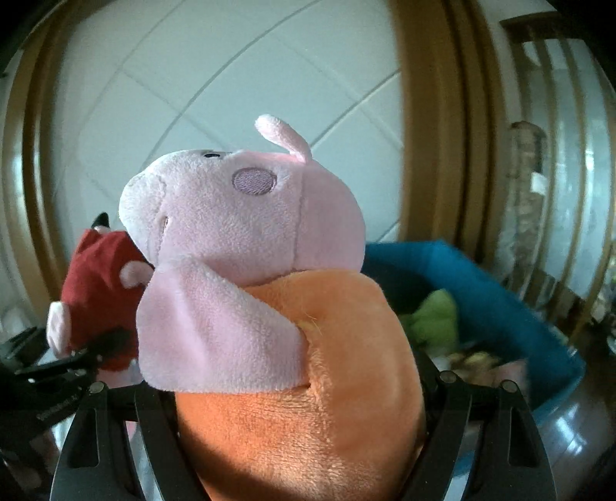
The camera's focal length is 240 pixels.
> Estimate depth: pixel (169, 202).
I'd estimate 8.4cm.
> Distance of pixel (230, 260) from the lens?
I'd say 8.5cm.
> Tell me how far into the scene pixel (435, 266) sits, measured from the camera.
62.6cm or so.
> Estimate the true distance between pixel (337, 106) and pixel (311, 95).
Just about 9.4cm.
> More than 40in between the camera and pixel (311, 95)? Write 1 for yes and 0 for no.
0
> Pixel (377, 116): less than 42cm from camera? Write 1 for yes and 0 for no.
0
